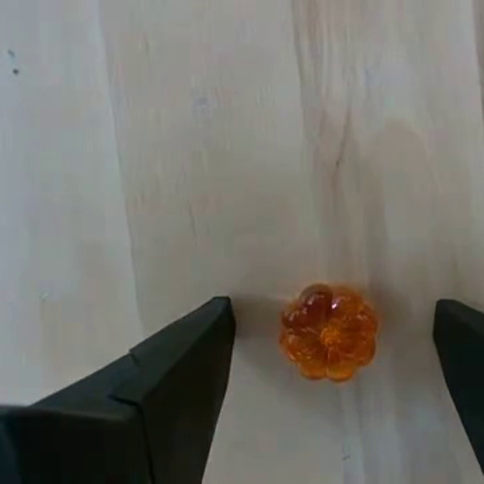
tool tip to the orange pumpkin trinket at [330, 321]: 1 centimeter
